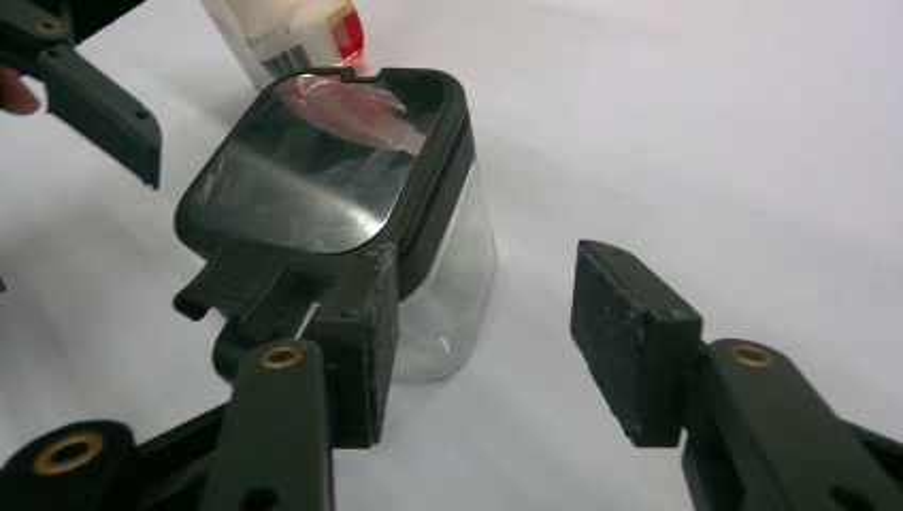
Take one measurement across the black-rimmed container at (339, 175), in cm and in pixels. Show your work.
Actual size ~ 11.0 cm
Edges: (233, 130), (494, 261)
Size in the image = sqrt((494 - 233)**2 + (261 - 130)**2) = 292 px
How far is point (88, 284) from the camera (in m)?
0.248
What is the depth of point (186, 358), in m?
0.209
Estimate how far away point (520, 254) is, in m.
0.202
